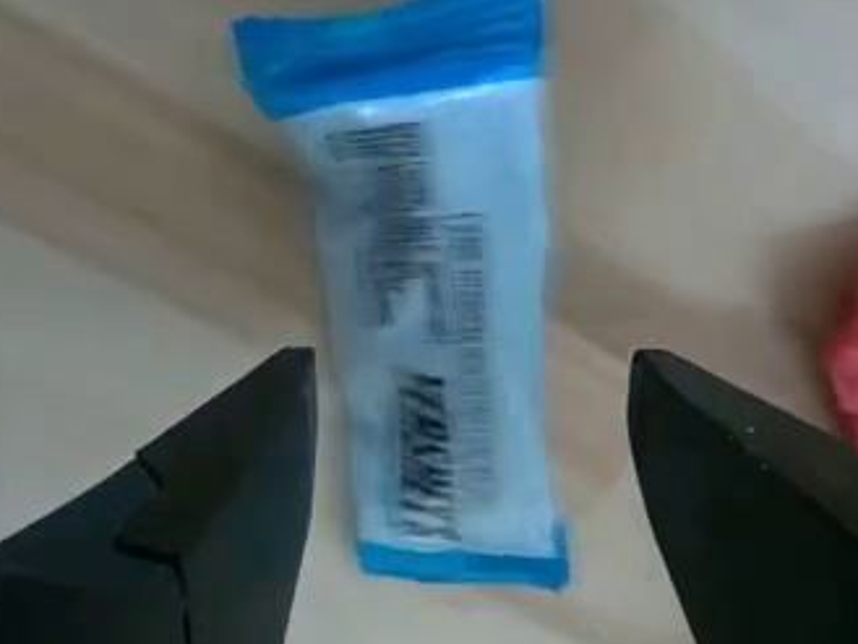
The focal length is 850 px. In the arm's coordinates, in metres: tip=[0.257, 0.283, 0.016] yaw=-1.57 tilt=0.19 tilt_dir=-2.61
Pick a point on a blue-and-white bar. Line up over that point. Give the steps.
Blue-and-white bar: pixel (434, 272)
Where the gripper would land: (497, 397)
Offset right in the image ≈ -0.008 m
Offset up in the image ≈ 0.017 m
Image right, in the arm's axes = (cos(yaw), sin(yaw)) = (cos(-1.57), sin(-1.57)) = (0.001, -1.000)
Image up, in the arm's axes = (-sin(yaw), cos(yaw)) = (1.000, 0.001)
Move = offset right × image right + offset up × image up = -0.008 × (0.001, -1.000) + 0.017 × (1.000, 0.001) = (0.017, 0.008) m
New position = tip + move = (0.257, 0.283) + (0.017, 0.008) = (0.274, 0.291) m
Distance to move = √(0.017² + 0.008²) = 0.019 m
Lined up before the move (within 0.02 m)? 0.019 < 0.02, so yes
